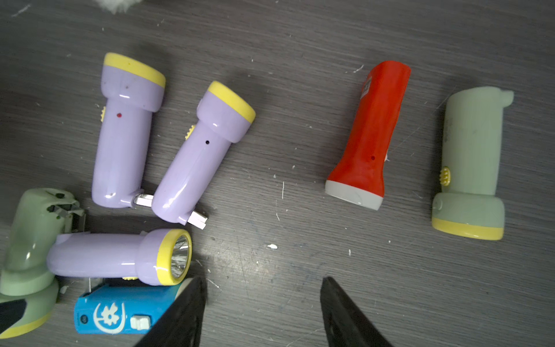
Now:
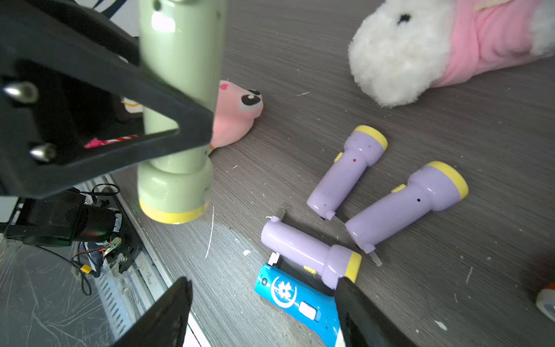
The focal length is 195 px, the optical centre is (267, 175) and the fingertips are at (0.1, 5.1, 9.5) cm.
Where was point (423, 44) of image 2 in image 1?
out of view
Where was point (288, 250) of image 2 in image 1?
[95, 269]
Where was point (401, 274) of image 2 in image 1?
[232, 220]
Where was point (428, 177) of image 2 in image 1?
[209, 108]
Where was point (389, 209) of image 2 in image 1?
[184, 166]
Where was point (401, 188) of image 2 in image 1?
[191, 131]
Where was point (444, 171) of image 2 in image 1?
[221, 94]
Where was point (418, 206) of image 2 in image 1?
[211, 149]
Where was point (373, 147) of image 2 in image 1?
[133, 86]
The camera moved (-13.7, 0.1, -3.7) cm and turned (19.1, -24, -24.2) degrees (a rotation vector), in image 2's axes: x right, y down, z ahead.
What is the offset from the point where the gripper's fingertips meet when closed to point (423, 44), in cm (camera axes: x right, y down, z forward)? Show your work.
Same point in image 1: out of view, so can't triangulate
Estimated depth ≈ 20.0 cm
Right of the camera ≈ 16.2 cm
Down from the camera ≈ -12.6 cm
Offset = (right, down, depth) - fingertips = (16.2, -12.6, 20.0) - (0.1, 5.1, 9.5) = (16.1, -17.7, 10.5) cm
Between the fingers? no
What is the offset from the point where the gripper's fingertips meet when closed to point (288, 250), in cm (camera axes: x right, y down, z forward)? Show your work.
Same point in image 1: (95, 269)
Lens distortion: small
With the camera's turn undone = (95, 269) rotated by (-19.1, 24, 24.2) degrees = (160, 263)
Disparity in x = 160 - 288 = -128 px
Pixels from centre = 160 - 267 = -107 px
Depth = (focal length × move right - pixels from centre × move ahead) / disparity = (195 × (-13.7) - (-107) × (-3.7)) / (-128) = (-2671.5 - 395.9) / (-128) = -3067.4 / (-128) = 24.0 cm
Right of the camera ≈ 2.7 cm
Down from the camera ≈ 8.7 cm
Offset = (right, down, depth) - fingertips = (2.7, 8.7, 24.0) - (0.1, 5.1, 9.5) = (2.6, 3.6, 14.5) cm
Between the fingers? no
